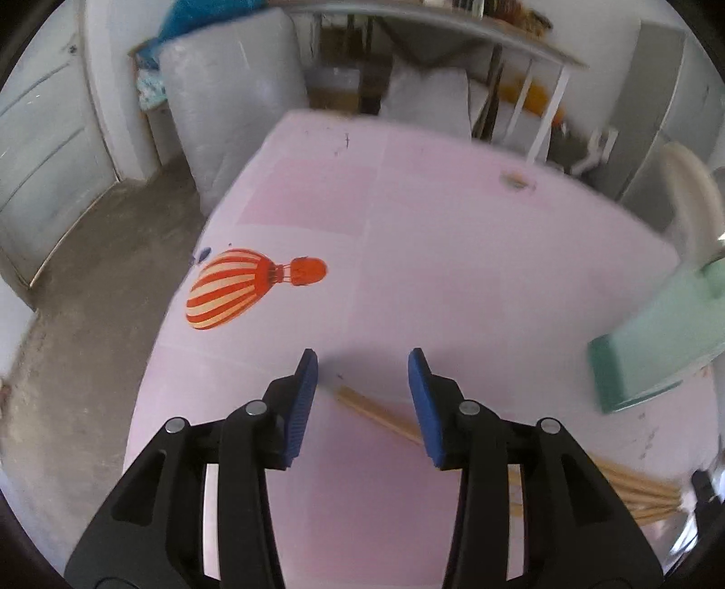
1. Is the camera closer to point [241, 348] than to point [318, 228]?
Yes.
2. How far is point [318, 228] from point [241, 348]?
~9.1 centimetres.
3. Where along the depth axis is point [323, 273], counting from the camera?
~15.5 centimetres.
